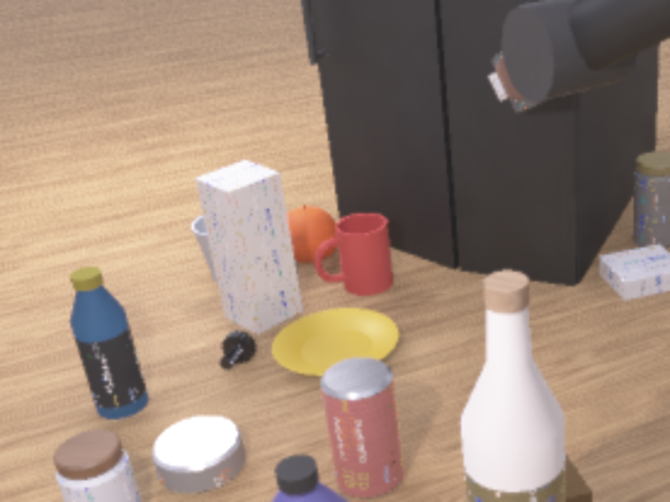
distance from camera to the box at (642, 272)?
about 1174 mm
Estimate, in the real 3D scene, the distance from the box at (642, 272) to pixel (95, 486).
about 686 mm
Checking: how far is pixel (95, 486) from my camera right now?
about 864 mm
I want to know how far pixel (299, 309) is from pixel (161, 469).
about 344 mm
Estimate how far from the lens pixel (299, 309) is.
about 1247 mm
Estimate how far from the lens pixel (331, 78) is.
about 1335 mm
